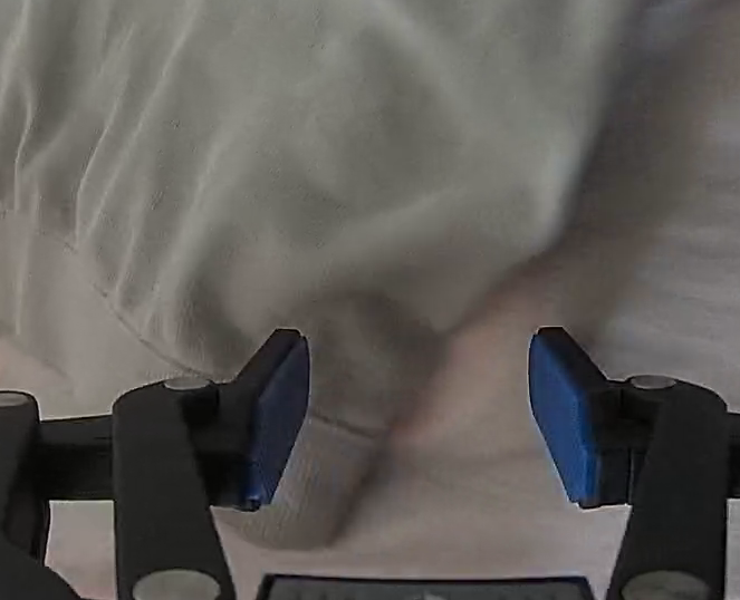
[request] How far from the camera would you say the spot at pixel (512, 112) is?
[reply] 168 millimetres.
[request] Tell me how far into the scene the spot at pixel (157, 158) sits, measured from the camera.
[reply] 219 millimetres.
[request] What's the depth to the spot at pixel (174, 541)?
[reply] 76 millimetres.
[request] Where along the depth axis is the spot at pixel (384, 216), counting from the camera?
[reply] 184 millimetres.
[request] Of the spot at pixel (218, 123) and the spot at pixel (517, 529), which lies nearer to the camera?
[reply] The spot at pixel (517, 529).
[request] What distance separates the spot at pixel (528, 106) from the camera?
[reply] 166 millimetres.
